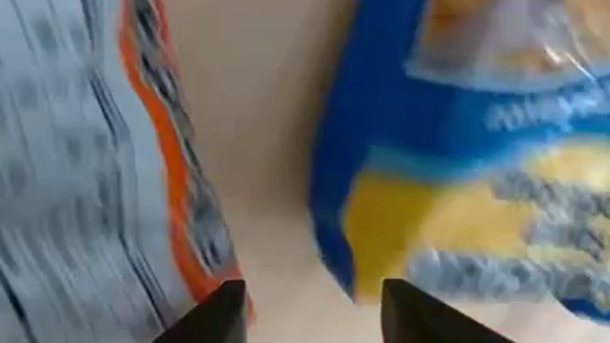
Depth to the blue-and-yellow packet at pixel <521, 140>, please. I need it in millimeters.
115 mm, roughly.
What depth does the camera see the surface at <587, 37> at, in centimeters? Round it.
It's about 11 cm away.
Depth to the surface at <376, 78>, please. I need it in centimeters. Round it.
The surface at <376, 78> sits about 11 cm away.
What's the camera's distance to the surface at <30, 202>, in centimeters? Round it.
I'd estimate 7 cm.
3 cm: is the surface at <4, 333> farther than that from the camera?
Yes.
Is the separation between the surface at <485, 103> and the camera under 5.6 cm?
No.
